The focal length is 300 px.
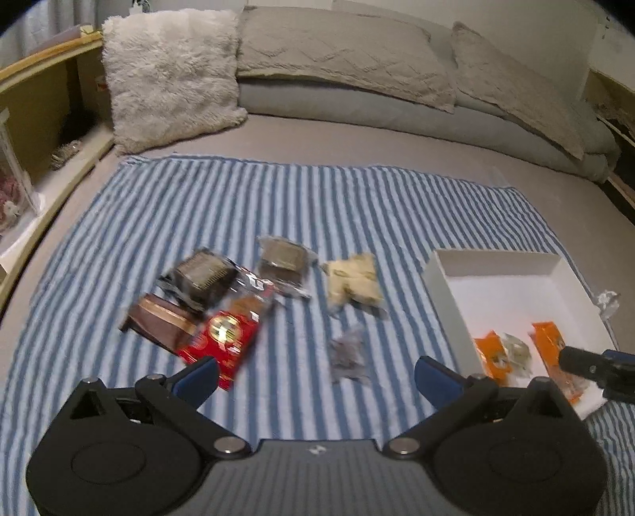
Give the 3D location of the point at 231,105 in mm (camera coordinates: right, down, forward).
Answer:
(-229, -490, 657)

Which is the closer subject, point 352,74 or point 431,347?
point 431,347

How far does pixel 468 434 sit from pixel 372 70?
956mm

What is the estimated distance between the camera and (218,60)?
54.1 cm

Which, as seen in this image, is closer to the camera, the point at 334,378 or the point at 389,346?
the point at 334,378

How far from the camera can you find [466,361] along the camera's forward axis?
301mm

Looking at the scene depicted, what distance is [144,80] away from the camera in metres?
0.44

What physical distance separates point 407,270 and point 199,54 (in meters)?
0.67

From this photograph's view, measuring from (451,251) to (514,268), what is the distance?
0.16 metres

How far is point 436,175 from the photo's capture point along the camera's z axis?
24.24 inches

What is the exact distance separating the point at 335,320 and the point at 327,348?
0.04m

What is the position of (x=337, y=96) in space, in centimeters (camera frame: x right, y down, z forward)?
(6.1, -57.4, 74.6)

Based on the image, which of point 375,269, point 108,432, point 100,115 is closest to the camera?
point 108,432

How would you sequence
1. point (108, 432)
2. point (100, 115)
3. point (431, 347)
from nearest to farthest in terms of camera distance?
point (108, 432)
point (431, 347)
point (100, 115)

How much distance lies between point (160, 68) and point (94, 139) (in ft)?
0.91

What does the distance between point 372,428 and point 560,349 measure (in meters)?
0.30

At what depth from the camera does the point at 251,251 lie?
405 millimetres

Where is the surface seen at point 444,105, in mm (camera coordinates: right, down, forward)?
(423, -608, 776)

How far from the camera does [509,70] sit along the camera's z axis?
736 mm

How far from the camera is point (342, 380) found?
0.30 metres

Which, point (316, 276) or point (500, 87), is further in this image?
point (500, 87)

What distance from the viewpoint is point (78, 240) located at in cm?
33.6

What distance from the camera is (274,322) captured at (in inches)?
13.28
